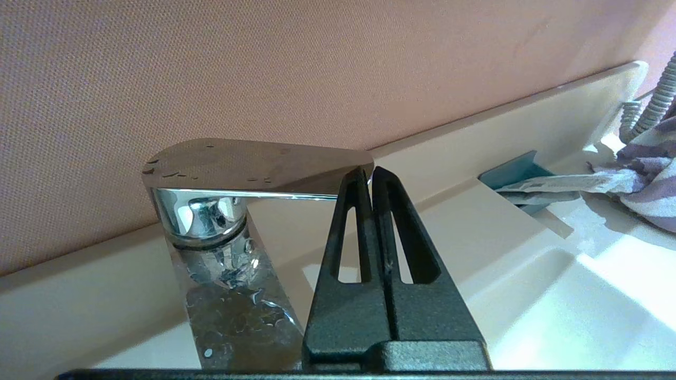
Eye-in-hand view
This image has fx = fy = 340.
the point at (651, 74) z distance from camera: 48 centimetres
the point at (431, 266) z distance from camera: 9 centimetres
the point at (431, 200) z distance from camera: 37 centimetres
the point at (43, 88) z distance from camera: 16 centimetres
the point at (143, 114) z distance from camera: 19 centimetres
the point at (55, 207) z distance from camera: 19 centimetres
